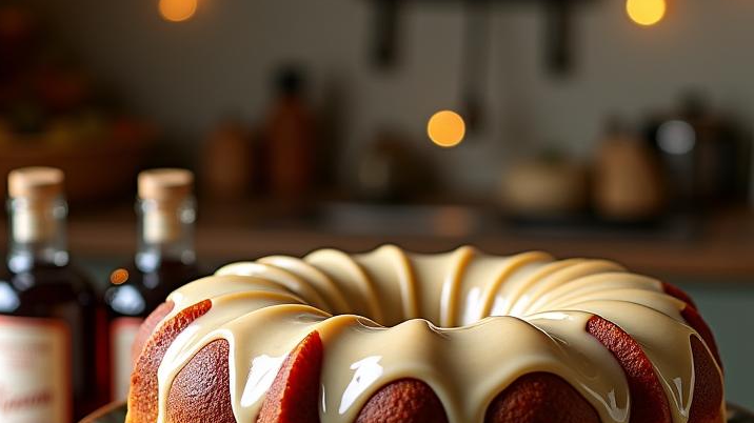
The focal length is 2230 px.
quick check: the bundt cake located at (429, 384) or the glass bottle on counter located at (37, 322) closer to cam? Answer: bundt cake
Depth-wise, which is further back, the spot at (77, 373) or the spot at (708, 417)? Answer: spot at (77, 373)
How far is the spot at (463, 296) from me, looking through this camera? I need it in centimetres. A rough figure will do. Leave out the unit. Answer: 107
